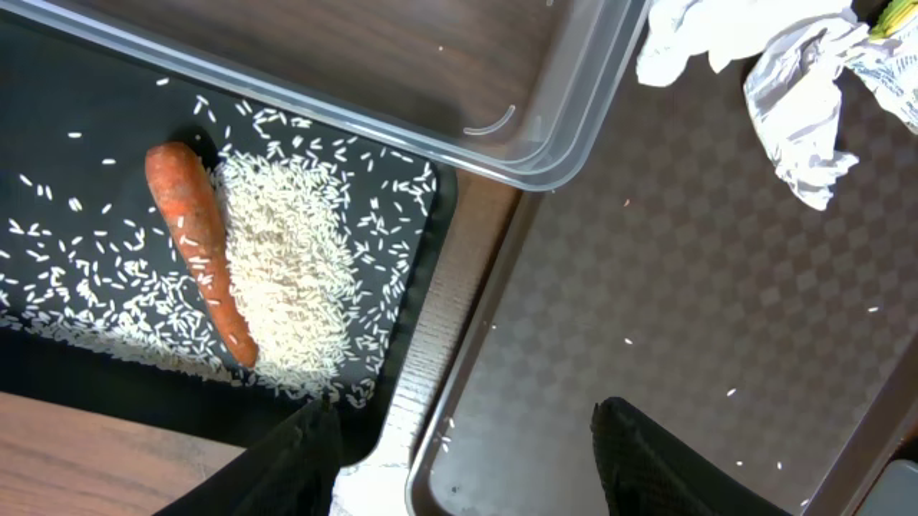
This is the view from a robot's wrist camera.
1. What lateral offset do the fingertips have to make up to be aligned with the black tray seen at (72, 377), in cm?
left by 21.8
2. Would moving the gripper 6 cm in its pointing direction leave it still before the black tray seen at (72, 377)? True or false?
true
